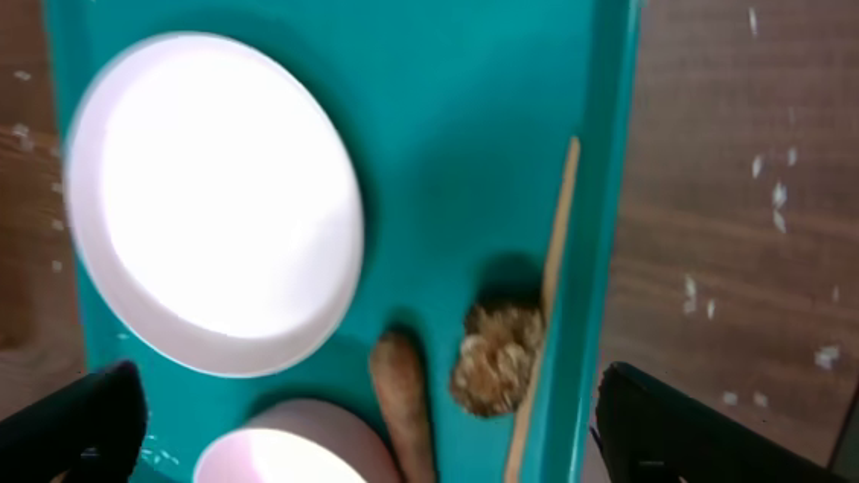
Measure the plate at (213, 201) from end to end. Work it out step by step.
Actual span ≈ 19.1 cm
Endpoints: (116, 58), (312, 352)
Span in the image = √((312 − 116)² + (352 − 58)²) = 353 px
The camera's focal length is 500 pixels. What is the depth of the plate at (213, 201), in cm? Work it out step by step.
Depth = focal length × actual span / span in the image = 500 × 19.1 / 353 = 27.1 cm
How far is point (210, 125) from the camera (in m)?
0.273
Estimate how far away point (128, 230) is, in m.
0.308
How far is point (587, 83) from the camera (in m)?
0.211
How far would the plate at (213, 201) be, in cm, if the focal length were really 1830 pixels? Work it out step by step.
Depth = focal length × actual span / span in the image = 1830 × 19.1 / 353 = 99.0 cm
